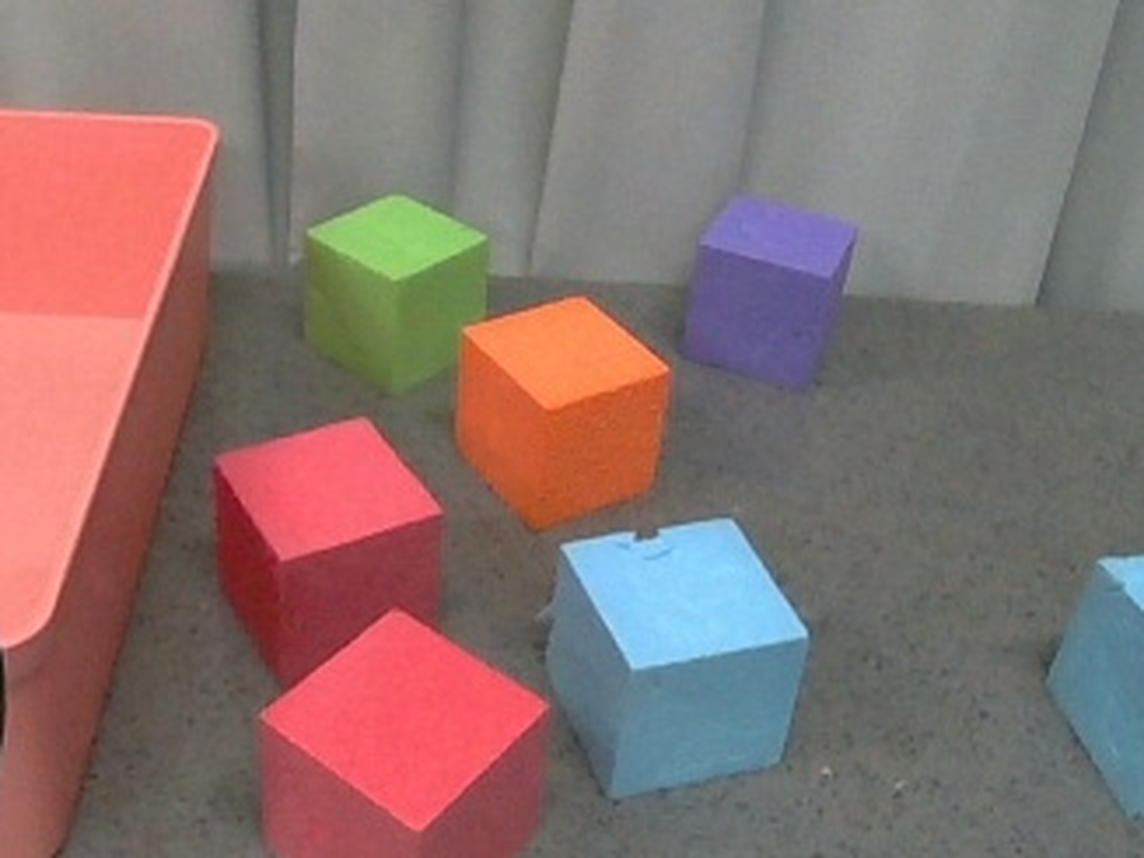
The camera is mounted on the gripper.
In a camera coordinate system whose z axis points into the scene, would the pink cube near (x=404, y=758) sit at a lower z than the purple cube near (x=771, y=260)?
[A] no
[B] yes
B
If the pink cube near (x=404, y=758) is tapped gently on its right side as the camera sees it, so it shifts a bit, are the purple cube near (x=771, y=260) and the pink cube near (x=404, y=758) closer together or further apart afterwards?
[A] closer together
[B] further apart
B
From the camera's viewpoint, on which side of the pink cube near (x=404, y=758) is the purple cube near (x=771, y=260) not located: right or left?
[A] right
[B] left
B
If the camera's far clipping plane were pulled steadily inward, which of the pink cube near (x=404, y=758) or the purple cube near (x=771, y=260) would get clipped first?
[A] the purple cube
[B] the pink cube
A
